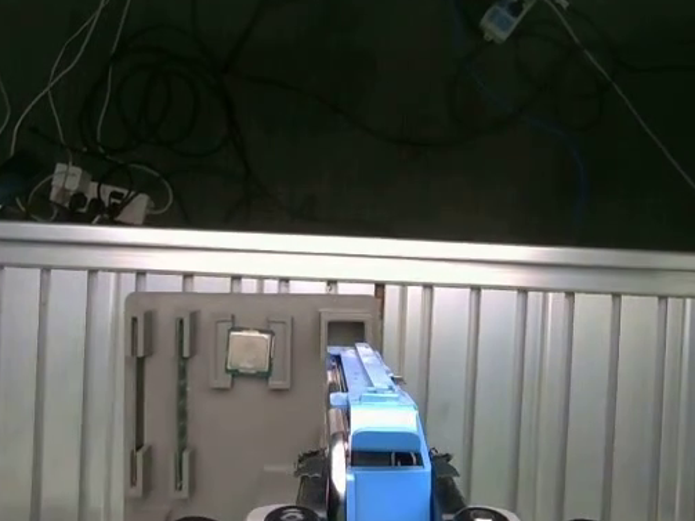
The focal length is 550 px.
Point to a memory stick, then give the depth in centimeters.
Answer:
[180, 409], 42.0 centimeters

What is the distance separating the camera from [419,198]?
1285 millimetres

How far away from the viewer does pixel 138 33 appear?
1278 mm

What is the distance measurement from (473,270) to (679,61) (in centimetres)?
119.8

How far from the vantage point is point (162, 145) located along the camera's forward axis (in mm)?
1271

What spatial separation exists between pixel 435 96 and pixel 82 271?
102.4cm

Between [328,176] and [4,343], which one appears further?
[328,176]

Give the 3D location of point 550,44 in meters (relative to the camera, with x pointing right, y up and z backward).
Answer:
(0.475, 0.505, -1.303)

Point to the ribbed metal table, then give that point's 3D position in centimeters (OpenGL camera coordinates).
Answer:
(581, 394), at (19.5, -11.2, -45.7)

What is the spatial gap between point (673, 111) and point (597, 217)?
1.020 ft

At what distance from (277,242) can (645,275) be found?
309mm

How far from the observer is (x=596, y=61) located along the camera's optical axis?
1308 mm

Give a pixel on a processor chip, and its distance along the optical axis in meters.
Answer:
[249, 351], 0.427 meters

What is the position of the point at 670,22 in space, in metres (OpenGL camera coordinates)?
(0.763, 0.561, -1.320)

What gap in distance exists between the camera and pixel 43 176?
4.089 feet

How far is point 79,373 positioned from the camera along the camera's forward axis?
0.44 metres

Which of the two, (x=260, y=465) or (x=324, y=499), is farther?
(x=260, y=465)

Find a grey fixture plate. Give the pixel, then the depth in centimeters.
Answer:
(249, 415), 43.7 centimeters

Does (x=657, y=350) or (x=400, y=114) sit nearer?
(x=657, y=350)

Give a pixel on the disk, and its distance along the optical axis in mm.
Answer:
(376, 470), 132 mm

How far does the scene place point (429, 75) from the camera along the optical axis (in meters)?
1.29

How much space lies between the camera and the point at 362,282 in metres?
0.46
